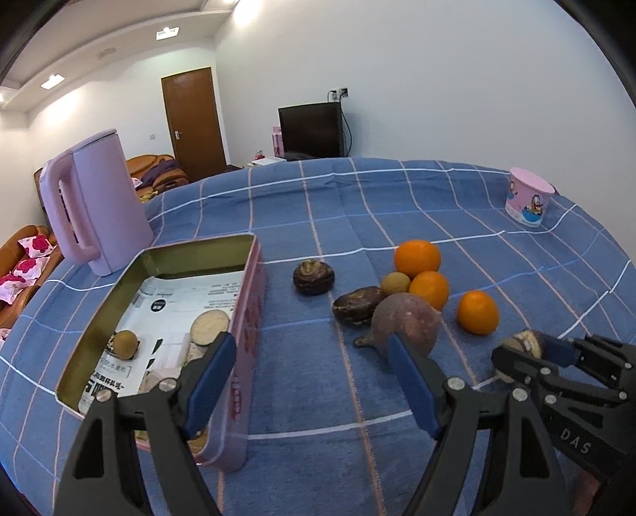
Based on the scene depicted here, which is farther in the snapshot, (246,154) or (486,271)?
(246,154)

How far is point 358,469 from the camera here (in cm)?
10.2

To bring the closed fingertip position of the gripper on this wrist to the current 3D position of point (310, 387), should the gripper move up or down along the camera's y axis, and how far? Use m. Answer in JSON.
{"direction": "down", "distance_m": 0.044}

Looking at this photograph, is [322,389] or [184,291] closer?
[322,389]

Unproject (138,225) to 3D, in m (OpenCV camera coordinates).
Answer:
(-0.284, -0.075, 0.321)

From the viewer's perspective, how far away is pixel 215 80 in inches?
117.49

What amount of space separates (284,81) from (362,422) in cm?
252.9

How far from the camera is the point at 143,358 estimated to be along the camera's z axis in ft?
0.554

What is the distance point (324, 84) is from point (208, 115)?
290.2cm

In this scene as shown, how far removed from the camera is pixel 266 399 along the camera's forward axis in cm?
14.6

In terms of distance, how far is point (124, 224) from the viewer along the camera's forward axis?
29.1cm

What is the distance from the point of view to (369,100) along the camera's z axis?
123.4 cm

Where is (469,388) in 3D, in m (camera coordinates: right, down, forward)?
(0.055, 0.041, 0.064)

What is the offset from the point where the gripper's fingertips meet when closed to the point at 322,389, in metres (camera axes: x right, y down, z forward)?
(0.008, 0.044, 0.019)

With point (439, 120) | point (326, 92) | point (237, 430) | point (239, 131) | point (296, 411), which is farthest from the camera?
point (239, 131)

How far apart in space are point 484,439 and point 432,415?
4.08 inches

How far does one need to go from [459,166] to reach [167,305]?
53.1cm

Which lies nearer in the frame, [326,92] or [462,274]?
[462,274]

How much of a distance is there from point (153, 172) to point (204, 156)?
119.8 centimetres

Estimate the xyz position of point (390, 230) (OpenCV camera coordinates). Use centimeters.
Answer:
(10.6, -5.5, 30.7)

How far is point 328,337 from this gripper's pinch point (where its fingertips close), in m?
0.057

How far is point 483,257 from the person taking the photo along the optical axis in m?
0.245

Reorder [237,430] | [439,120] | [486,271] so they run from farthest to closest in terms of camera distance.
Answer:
[439,120]
[486,271]
[237,430]

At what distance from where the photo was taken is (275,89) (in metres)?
1.944

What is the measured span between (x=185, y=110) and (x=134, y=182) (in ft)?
5.283

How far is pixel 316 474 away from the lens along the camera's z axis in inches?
4.02

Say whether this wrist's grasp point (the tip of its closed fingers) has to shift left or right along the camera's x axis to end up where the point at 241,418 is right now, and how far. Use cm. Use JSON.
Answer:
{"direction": "left", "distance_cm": 4.1}
